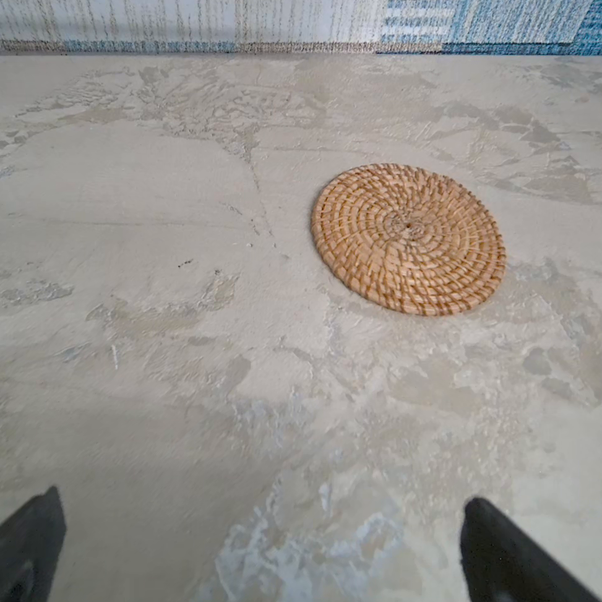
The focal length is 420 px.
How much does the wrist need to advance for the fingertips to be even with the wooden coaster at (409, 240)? 15.5cm
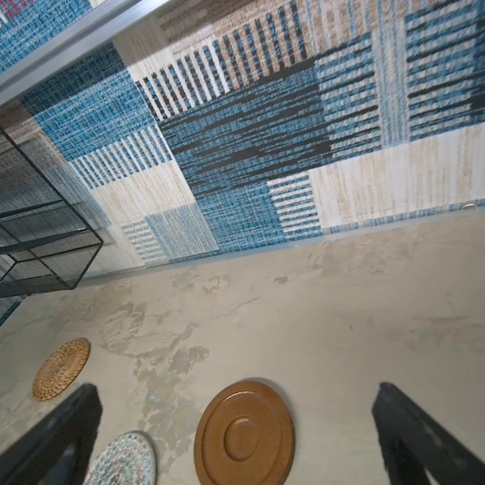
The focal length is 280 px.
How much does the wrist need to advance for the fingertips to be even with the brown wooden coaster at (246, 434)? 12.2cm
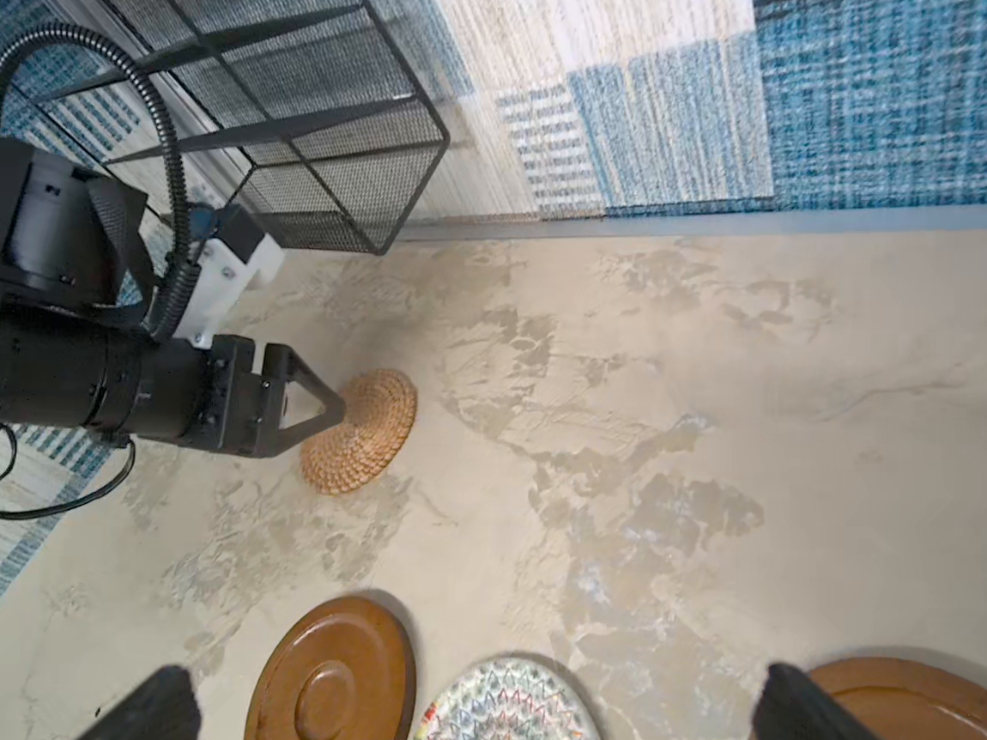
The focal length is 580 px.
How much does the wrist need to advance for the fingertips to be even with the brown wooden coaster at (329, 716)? 14.8cm
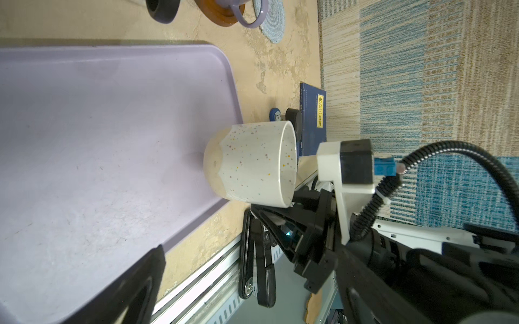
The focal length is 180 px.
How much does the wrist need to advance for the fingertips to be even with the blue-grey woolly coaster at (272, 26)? 38.5cm
